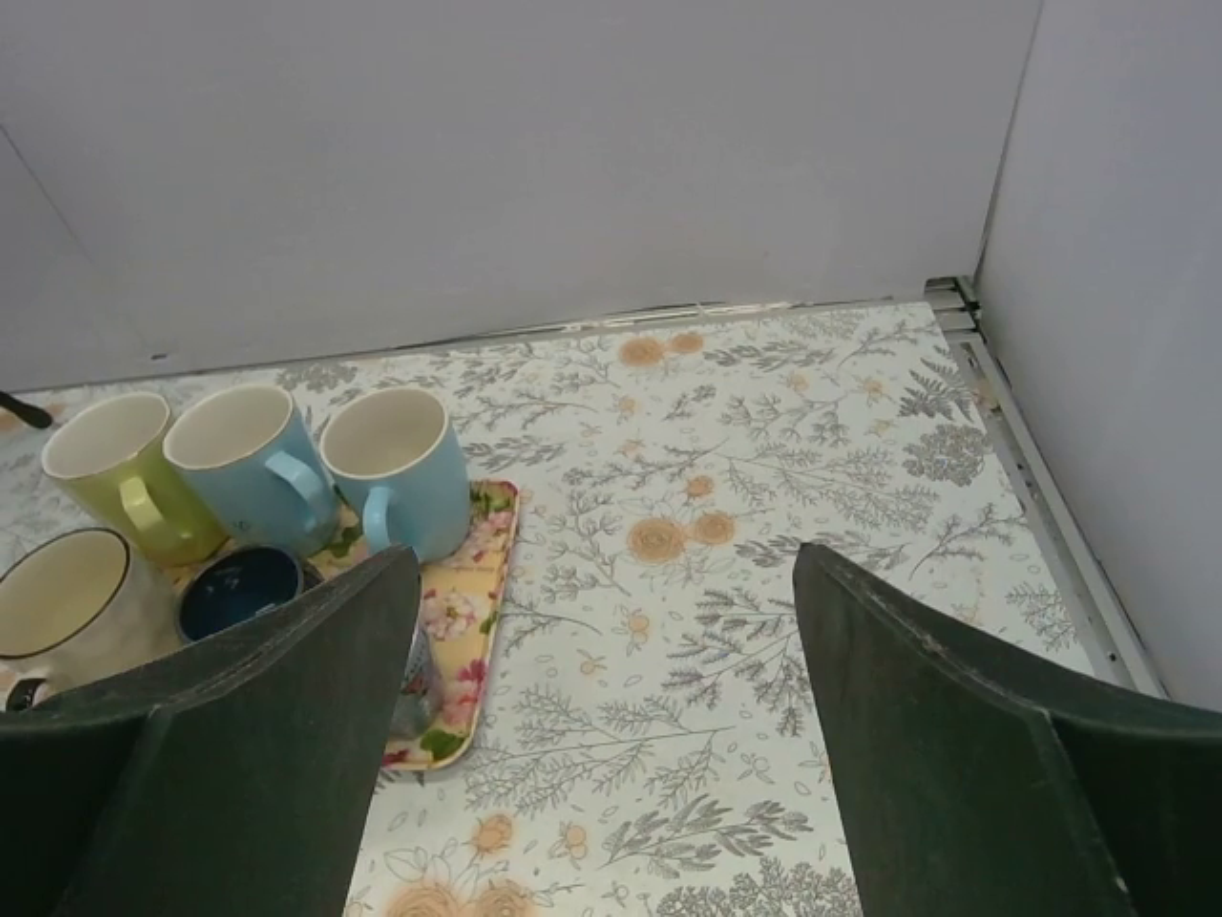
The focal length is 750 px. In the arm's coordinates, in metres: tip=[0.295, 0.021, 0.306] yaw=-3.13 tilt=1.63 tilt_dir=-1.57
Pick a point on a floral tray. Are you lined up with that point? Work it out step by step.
Floral tray: pixel (464, 583)
Going straight down, the gripper lands: below the picture
Gap right in the picture ≈ -0.142 m
Gap up in the picture ≈ 0.204 m
Picture right, in the arm's axes = (cos(yaw), sin(yaw)) = (cos(-3.13), sin(-3.13)) = (-1.000, -0.012)
Picture up, in the arm's axes = (-sin(yaw), cos(yaw)) = (0.012, -1.000)
Move = gap right × picture right + gap up × picture up = -0.142 × (-1.000, -0.012) + 0.204 × (0.012, -1.000) = (0.144, -0.202) m
Target = tip + move = (0.295, 0.021) + (0.144, -0.202) = (0.439, -0.181) m
Distance to move = √(0.144² + (-0.202)²) = 0.248 m
Lined up (within 0.02 m)? 0.248 ≥ 0.02, so no
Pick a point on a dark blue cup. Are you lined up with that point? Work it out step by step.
Dark blue cup: pixel (252, 581)
Going straight down, the gripper lands: below the picture
Gap right in the picture ≈ -0.264 m
Gap up in the picture ≈ 0.183 m
Picture right, in the arm's axes = (cos(yaw), sin(yaw)) = (cos(-3.13), sin(-3.13)) = (-1.000, -0.012)
Picture up, in the arm's axes = (-sin(yaw), cos(yaw)) = (0.012, -1.000)
Move = gap right × picture right + gap up × picture up = -0.264 × (-1.000, -0.012) + 0.183 × (0.012, -1.000) = (0.266, -0.180) m
Target = tip + move = (0.295, 0.021) + (0.266, -0.180) = (0.561, -0.159) m
Distance to move = √(0.266² + (-0.180)²) = 0.321 m
Lined up (within 0.02 m)? 0.321 ≥ 0.02, so no
